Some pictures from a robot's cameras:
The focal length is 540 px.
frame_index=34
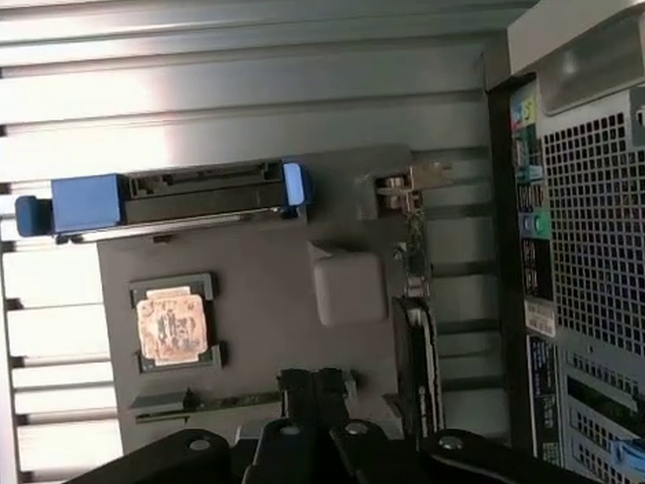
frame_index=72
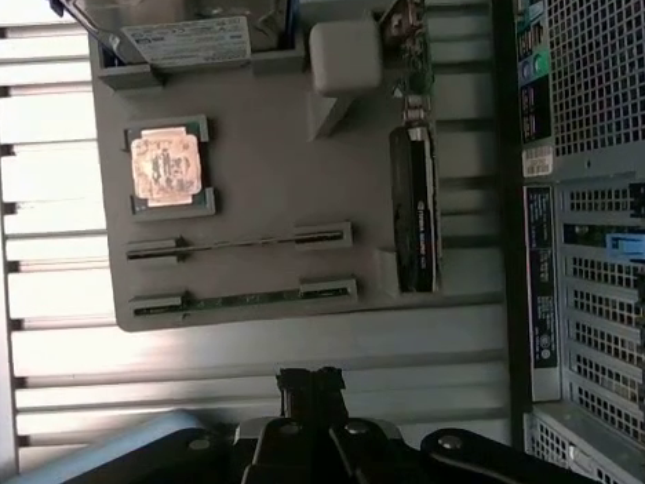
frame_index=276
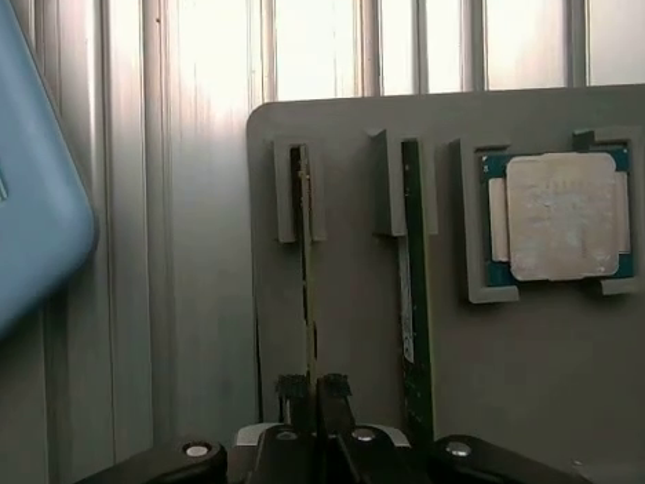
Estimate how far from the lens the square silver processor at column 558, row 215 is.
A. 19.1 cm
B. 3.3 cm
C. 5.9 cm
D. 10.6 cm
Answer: A.
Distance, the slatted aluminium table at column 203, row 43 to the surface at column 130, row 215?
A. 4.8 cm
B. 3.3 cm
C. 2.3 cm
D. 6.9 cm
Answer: D.
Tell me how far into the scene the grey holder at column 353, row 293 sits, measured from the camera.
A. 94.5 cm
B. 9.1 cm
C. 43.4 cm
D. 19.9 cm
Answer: D.
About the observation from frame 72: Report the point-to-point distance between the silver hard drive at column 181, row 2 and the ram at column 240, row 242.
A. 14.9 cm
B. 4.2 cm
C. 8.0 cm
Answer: A.
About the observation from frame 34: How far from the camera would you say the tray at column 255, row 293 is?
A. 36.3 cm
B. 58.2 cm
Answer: A.
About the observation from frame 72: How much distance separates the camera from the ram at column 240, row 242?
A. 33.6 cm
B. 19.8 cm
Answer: A.
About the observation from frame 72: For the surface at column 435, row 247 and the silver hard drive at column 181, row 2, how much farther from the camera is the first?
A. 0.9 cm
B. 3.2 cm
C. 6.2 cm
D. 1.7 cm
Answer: C.
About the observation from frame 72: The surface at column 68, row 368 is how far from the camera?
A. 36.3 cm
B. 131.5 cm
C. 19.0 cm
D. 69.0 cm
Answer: A.
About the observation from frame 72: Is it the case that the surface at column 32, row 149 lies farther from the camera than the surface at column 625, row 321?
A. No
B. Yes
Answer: B.
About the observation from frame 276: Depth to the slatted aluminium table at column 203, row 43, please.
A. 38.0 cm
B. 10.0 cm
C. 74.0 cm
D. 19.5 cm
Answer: D.
